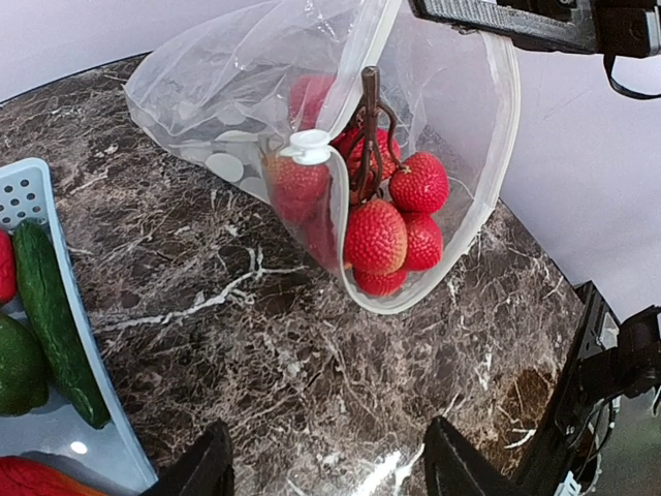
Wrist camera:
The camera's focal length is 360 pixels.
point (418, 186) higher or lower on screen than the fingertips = higher
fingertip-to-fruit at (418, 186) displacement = 5.2 cm to the right, 4.0 cm up, 13.0 cm forward
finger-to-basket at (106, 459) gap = 20.4 cm
